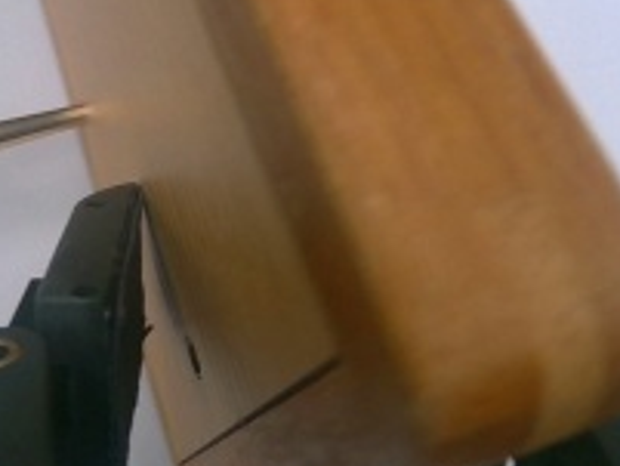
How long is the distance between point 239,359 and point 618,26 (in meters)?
0.20

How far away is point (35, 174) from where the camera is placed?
16.3 cm

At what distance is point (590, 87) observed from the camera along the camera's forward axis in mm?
218

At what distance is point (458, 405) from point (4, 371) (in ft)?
0.14

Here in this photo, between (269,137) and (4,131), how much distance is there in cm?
11.4

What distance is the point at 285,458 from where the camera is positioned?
0.07 metres

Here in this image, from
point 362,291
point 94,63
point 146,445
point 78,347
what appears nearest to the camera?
point 362,291

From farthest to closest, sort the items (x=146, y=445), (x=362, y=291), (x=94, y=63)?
(x=146, y=445), (x=94, y=63), (x=362, y=291)

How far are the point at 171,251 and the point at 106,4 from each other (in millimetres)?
37

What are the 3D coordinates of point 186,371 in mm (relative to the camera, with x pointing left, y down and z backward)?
(18, 20, -98)

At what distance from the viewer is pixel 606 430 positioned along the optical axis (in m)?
0.07

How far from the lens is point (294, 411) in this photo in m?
0.06

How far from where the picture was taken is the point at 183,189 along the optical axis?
0.08 metres

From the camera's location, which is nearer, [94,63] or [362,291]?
[362,291]

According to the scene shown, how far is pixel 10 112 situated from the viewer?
0.17 metres

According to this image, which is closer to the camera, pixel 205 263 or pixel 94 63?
pixel 205 263

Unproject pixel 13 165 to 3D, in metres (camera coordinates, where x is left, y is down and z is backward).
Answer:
(0.076, -0.017, -0.163)

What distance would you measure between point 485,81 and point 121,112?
0.213 feet

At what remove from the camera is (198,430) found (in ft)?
0.33

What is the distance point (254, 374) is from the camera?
7.1 cm

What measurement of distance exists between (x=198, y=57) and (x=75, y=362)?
35mm

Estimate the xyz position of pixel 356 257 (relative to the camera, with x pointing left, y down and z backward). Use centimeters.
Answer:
(-0.3, 0.2, -4.7)
